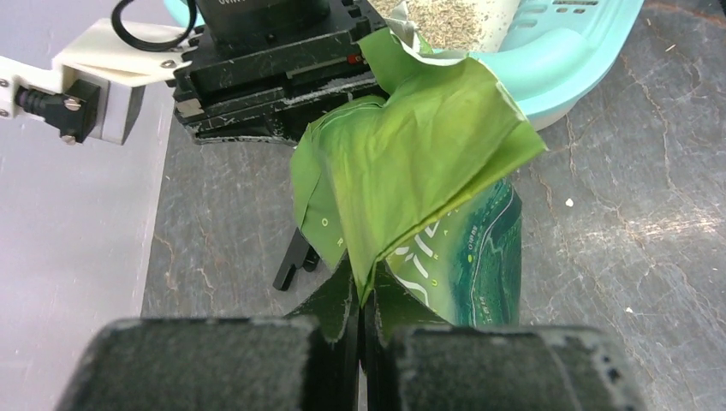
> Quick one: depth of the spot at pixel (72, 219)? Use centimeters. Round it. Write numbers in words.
Forty-seven centimetres
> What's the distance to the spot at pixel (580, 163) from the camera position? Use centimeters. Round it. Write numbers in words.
Thirty-four centimetres
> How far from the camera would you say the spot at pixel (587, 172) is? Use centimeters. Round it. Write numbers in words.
Thirty-three centimetres
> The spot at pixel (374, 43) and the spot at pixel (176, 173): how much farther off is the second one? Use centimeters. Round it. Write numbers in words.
Forty-two centimetres
